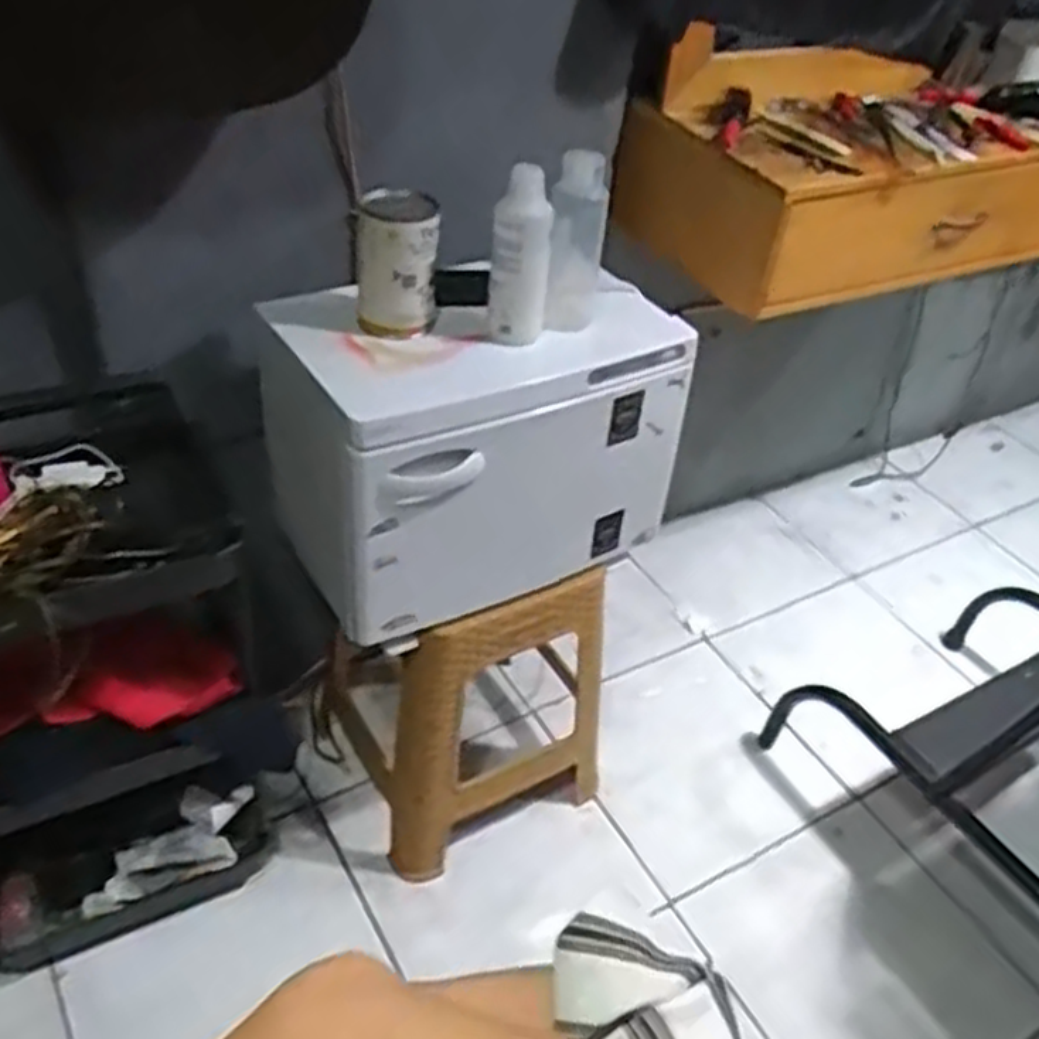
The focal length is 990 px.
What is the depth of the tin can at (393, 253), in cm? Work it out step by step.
Endpoints: (402, 188), (395, 338)
Physical span: about 16.8 cm
Apparent span = sqrt((402 - 395)^2 + (338 - 188)^2) = 150 px
Distance from the camera = focal length * physical span / apparent span = 990 * 16.8 / 150 = 110.9 cm
